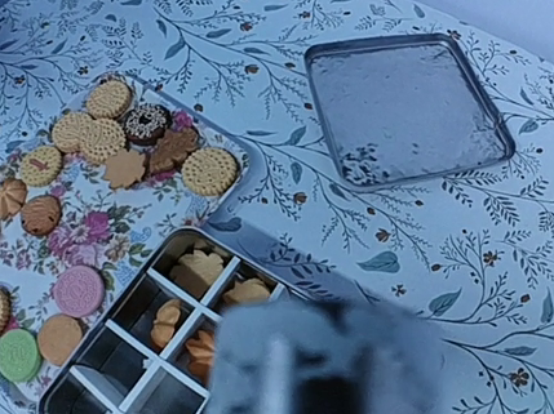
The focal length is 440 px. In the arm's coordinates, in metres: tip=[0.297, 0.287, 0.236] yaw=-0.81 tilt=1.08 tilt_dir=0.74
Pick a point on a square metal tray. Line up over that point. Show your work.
Square metal tray: at (406, 110)
Where the gripper would land: (304, 411)
Error right in the image ~ 0.106 m
Error up in the image ~ 0.275 m
Image right, in the arm's axes = (cos(yaw), sin(yaw)) = (cos(-0.81), sin(-0.81)) = (0.689, -0.724)
Image up, in the arm's axes = (-sin(yaw), cos(yaw)) = (0.724, 0.689)
Move = error right * image right + error up * image up = 0.106 * (0.689, -0.724) + 0.275 * (0.724, 0.689) = (0.272, 0.113) m
New position = tip + move = (0.297, 0.287) + (0.272, 0.113) = (0.569, 0.400) m
Length of the move = sqrt(0.272**2 + 0.113**2) = 0.295 m
Lined up already (within 0.02 m)? 0.295 >= 0.02, so no
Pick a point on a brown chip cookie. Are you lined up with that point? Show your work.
Brown chip cookie: at (176, 145)
Where the gripper would land: (304, 411)
Error right in the image ~ -0.114 m
Error up in the image ~ 0.222 m
Image right, in the arm's axes = (cos(yaw), sin(yaw)) = (cos(-0.81), sin(-0.81)) = (0.689, -0.724)
Image up, in the arm's axes = (-sin(yaw), cos(yaw)) = (0.724, 0.689)
Move = error right * image right + error up * image up = -0.114 * (0.689, -0.724) + 0.222 * (0.724, 0.689) = (0.082, 0.235) m
New position = tip + move = (0.297, 0.287) + (0.082, 0.235) = (0.379, 0.522) m
Length of the move = sqrt(0.082**2 + 0.235**2) = 0.249 m
Lined up (within 0.02 m)? 0.249 >= 0.02, so no
